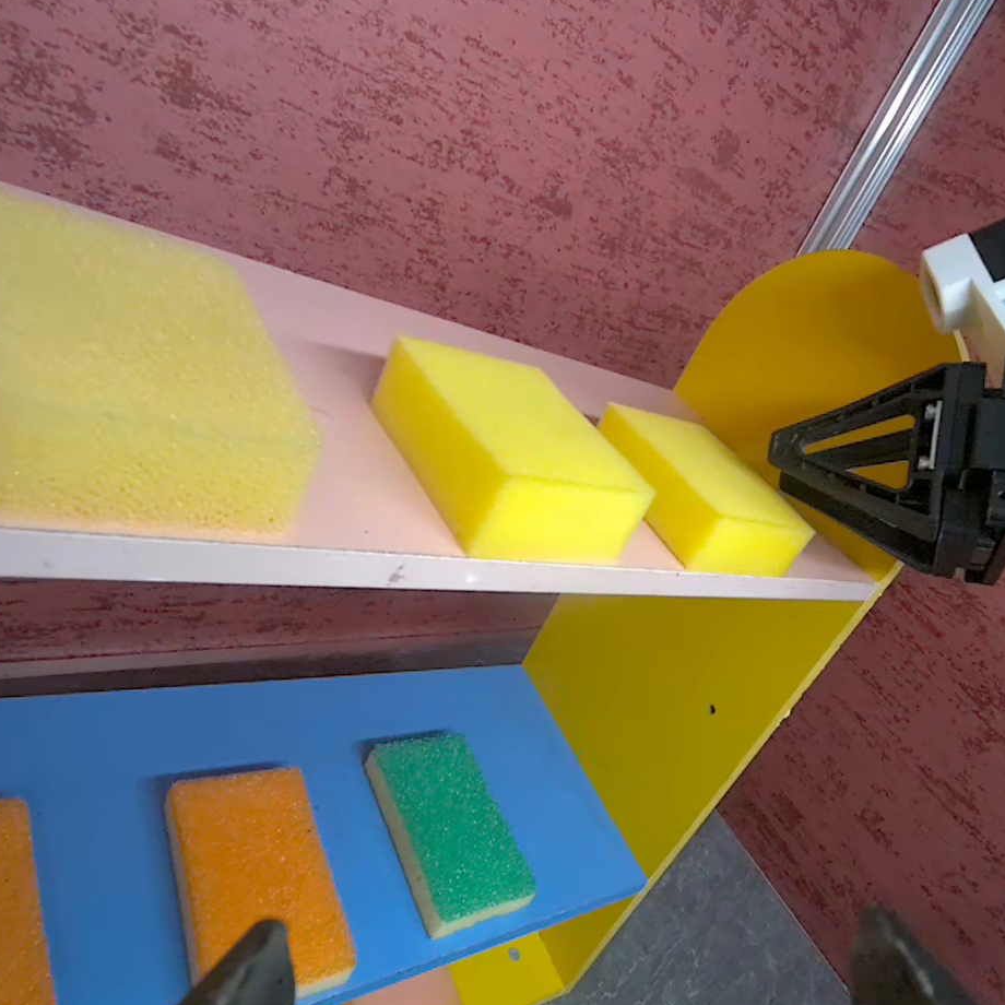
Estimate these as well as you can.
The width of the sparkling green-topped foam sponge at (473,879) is 7 cm.
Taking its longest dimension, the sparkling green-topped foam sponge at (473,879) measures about 12 cm.
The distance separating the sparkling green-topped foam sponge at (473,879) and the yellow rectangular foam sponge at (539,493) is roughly 29 cm.
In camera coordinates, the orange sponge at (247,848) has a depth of 39 cm.
